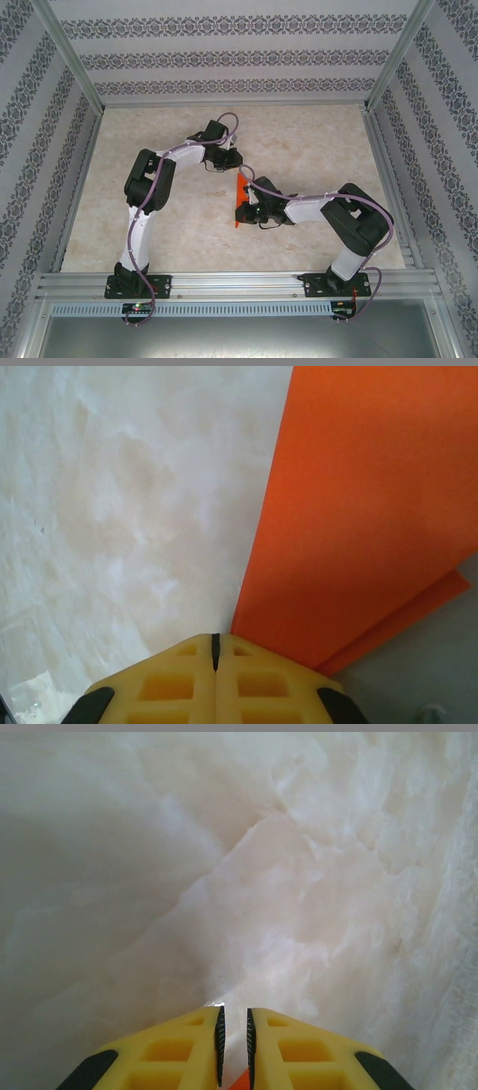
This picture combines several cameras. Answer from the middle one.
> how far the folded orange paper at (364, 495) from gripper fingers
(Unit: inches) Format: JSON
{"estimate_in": 2.3}
